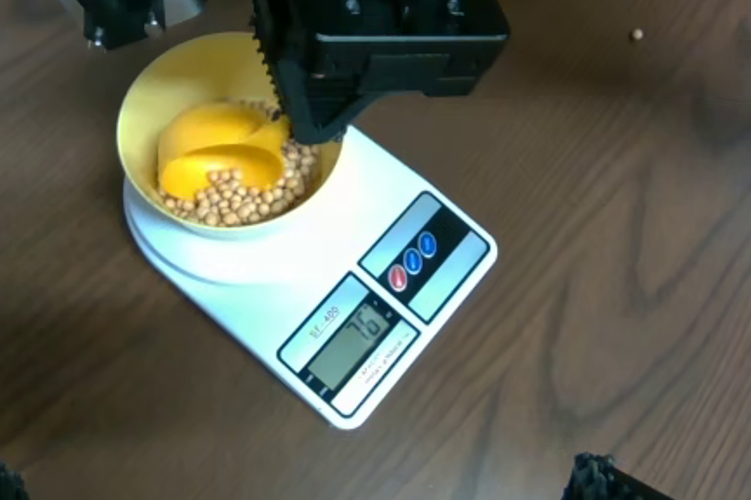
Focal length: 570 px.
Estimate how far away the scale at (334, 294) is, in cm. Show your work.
True span ≈ 14.9 cm
Opposite edges: (222, 326), (376, 146)
Span in the image = √((376 - 222)² + (326 - 146)²) = 237 px
Depth = focal length × true span / span in the image = 570 × 14.9 / 237 = 35.8 cm
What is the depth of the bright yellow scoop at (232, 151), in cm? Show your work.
True span ≈ 6.2 cm
Opposite edges: (159, 151), (280, 151)
Span in the image = 280 - 159 = 121 px
Depth = focal length × true span / span in the image = 570 × 6.2 / 121 = 29.2 cm
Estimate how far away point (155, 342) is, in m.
0.338
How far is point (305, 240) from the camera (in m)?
0.330
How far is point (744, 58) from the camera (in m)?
0.417
